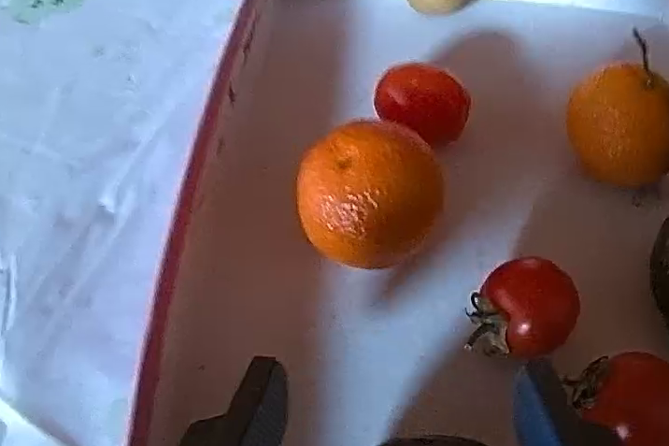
To grasp the large orange at (368, 180), what opening width is needed in metres?
0.038
